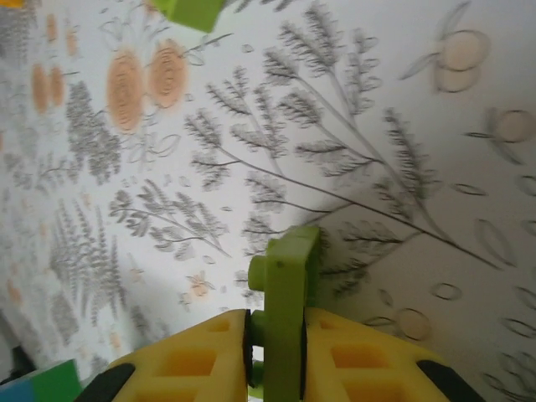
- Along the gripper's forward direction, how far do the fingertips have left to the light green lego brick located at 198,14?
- 0.066 m.
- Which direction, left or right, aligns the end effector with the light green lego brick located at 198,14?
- Left.
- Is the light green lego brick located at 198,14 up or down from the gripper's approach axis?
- Up.
